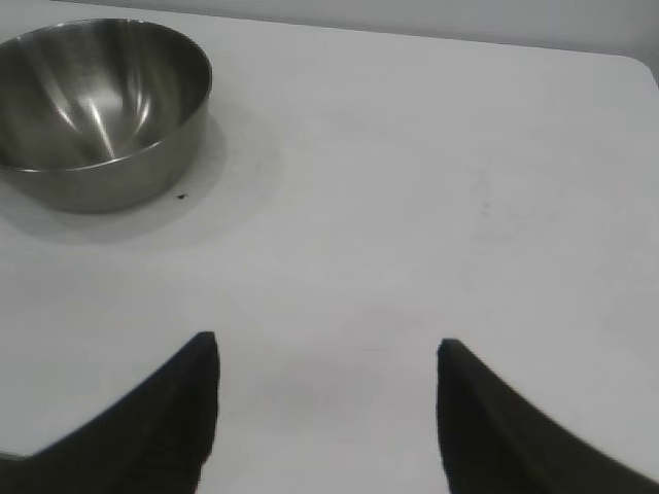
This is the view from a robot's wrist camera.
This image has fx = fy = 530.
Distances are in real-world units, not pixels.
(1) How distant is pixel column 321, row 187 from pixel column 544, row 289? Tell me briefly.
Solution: 186 millimetres
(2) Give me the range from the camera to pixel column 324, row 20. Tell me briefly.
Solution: 601 millimetres or so.
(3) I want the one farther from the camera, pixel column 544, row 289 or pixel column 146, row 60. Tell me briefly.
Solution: I'd go with pixel column 146, row 60.
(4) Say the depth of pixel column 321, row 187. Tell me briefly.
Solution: Pixel column 321, row 187 sits about 433 millimetres away.
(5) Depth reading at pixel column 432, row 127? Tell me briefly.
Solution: Approximately 483 millimetres.
